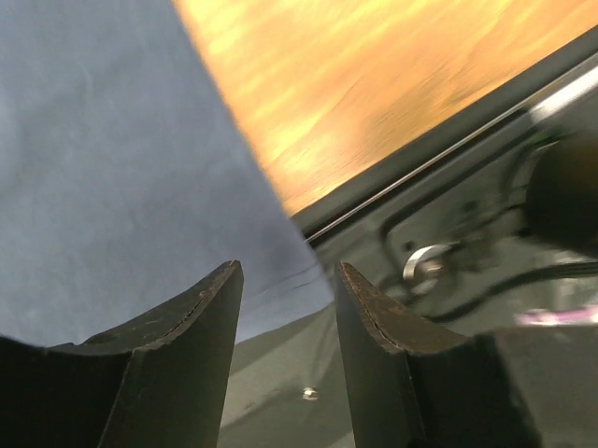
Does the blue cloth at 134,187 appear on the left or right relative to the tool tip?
Should be left.
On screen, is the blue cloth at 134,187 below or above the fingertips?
In the image, the blue cloth at 134,187 is above the fingertips.
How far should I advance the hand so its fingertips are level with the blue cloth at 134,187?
Around 3.9 cm forward.
